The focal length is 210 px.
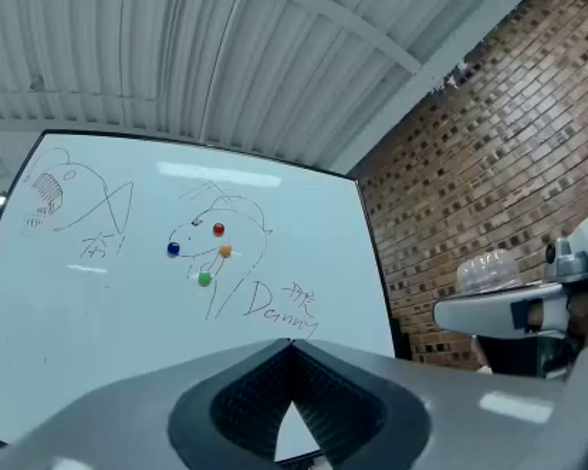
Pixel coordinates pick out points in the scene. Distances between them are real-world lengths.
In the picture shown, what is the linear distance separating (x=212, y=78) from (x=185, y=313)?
1.720 m

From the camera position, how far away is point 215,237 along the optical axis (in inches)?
20.81

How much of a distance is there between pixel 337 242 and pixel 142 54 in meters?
1.851

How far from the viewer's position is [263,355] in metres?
0.087

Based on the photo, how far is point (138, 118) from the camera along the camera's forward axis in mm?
1534

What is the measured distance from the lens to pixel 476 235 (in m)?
0.923

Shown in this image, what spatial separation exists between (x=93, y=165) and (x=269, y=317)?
0.653 meters

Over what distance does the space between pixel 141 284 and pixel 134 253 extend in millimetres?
78

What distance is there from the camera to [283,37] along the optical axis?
117.5 centimetres

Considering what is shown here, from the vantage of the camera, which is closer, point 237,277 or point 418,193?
point 237,277

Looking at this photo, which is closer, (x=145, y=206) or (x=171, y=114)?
(x=145, y=206)

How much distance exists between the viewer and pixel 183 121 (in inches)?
65.81

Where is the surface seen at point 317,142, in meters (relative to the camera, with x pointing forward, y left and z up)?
(2.071, -0.241, 0.935)

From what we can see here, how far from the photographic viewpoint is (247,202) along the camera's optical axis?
611 millimetres

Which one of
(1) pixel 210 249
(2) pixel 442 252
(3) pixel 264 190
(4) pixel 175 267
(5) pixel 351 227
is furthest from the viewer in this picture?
(2) pixel 442 252

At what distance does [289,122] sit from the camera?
1.844 meters

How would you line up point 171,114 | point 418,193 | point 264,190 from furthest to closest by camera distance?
point 171,114, point 418,193, point 264,190

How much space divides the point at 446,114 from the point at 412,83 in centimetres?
43.3

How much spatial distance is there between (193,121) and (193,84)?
0.366 m

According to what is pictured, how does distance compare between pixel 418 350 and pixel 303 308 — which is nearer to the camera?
pixel 303 308

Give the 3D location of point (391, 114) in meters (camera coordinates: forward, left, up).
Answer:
(1.471, -0.761, 0.938)

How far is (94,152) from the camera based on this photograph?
18.65 inches

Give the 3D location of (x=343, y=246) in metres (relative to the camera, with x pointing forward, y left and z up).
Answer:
(0.681, -0.157, -0.036)
